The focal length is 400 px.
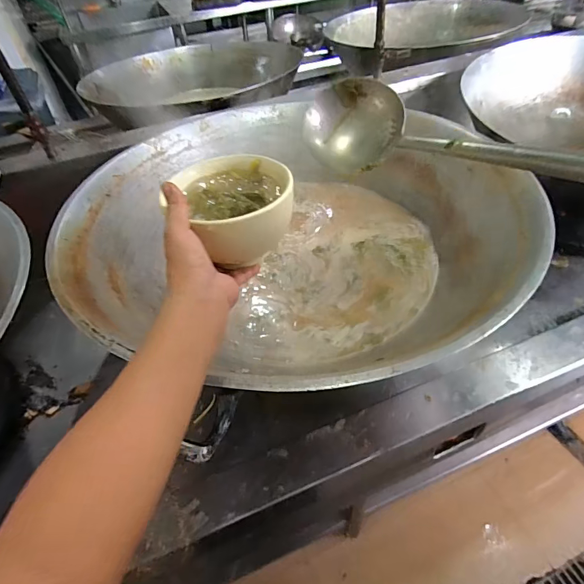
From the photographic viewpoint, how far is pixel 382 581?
1110 mm

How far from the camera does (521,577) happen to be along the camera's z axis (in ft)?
3.669

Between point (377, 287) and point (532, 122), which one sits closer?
point (377, 287)

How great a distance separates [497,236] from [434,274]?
0.119 m

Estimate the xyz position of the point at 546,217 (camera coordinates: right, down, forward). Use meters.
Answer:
(0.367, -0.108, 0.579)

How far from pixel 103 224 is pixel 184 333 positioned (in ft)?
1.695

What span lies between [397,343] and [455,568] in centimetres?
93.9

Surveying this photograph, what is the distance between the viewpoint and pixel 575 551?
1.173 m

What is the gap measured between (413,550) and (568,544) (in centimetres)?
47.0

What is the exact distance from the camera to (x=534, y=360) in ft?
2.269

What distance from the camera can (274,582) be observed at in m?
1.106

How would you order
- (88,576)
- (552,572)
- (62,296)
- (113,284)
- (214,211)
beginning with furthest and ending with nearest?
(552,572), (113,284), (62,296), (214,211), (88,576)

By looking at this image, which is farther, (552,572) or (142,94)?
(142,94)

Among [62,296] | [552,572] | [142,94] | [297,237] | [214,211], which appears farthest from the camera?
[142,94]

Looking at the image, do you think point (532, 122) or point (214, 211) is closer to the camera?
point (214, 211)

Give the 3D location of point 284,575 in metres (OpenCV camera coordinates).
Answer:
(-0.021, 0.785, 1.113)

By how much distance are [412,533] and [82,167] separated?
1.321m

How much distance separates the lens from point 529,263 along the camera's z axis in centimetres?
52.1

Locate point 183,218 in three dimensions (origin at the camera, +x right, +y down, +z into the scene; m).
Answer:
(-0.098, -0.067, 0.361)

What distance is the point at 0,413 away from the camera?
70.5 cm

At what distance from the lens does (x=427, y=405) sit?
0.642 meters

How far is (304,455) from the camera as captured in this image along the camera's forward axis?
599 millimetres

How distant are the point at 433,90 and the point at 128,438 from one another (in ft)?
3.759
